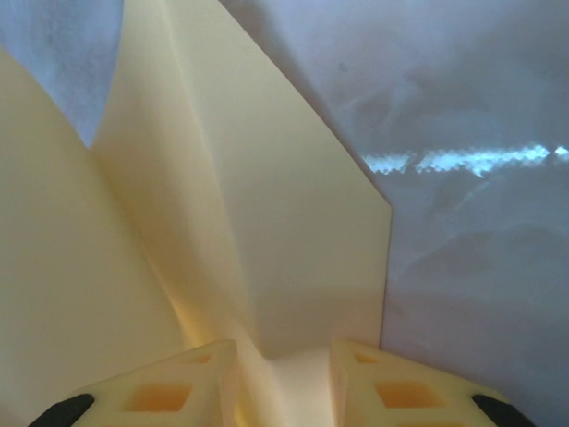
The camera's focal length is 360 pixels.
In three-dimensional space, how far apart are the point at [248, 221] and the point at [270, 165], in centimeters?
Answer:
~1.9 cm
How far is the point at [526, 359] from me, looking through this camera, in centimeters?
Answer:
Its depth is about 6.7 cm.
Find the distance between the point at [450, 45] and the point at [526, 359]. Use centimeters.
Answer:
I'd say 6.0 cm.
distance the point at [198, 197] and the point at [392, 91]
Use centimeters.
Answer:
Straight line: 7.1 cm.
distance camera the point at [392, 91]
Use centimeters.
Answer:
I'd estimate 7.6 cm.
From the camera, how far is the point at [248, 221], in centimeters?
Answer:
10.9 cm, roughly.
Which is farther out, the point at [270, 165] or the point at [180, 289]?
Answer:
Farther: the point at [180, 289]
